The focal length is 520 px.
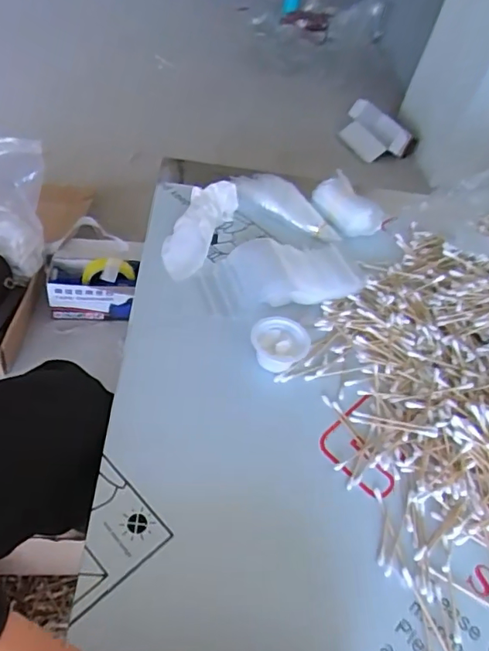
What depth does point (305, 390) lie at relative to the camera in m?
0.473

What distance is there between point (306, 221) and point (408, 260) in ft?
0.423

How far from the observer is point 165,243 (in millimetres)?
555

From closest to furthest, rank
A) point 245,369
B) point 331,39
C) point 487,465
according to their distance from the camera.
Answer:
1. point 487,465
2. point 245,369
3. point 331,39

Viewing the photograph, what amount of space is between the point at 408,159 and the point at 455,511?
1598mm

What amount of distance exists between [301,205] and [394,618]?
0.440 metres

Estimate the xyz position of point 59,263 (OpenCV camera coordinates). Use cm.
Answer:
(-37.2, -12.5, 104.3)

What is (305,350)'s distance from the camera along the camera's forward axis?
469 mm

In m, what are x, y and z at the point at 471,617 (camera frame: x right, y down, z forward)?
(0.159, 0.204, 0.363)

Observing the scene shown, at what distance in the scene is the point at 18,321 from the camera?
1.007 metres

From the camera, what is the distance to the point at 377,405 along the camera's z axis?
467 mm

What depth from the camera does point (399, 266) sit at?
1.968ft

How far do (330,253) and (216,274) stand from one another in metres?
0.125

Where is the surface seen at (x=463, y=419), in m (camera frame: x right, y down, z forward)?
(0.183, 0.078, 0.433)

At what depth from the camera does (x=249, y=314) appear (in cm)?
51.4

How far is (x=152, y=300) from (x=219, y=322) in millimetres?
72

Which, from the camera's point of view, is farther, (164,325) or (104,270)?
(104,270)

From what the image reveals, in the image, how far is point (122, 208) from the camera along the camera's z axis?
1242 mm

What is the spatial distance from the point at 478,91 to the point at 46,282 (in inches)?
53.46

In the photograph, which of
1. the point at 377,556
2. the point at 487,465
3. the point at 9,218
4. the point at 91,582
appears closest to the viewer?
the point at 91,582

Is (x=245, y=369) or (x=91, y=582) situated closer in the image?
(x=91, y=582)

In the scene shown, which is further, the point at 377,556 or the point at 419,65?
the point at 419,65

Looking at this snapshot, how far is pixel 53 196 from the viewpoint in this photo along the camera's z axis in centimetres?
131.2
